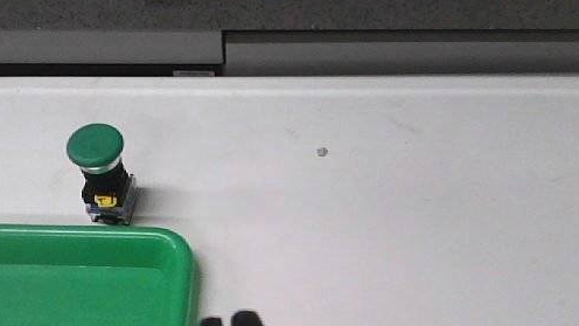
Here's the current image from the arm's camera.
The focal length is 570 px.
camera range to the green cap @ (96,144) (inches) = 15.2
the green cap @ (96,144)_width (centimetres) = 3.7
